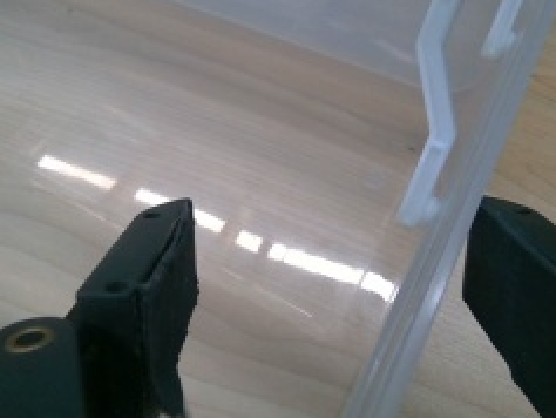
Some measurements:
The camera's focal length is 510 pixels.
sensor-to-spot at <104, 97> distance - 24.2 centimetres
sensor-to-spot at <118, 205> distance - 21.2 centimetres
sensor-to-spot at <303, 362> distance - 17.7 centimetres
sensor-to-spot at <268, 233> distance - 20.2 centimetres
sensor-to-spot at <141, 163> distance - 22.2 centimetres
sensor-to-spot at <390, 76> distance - 24.3 centimetres
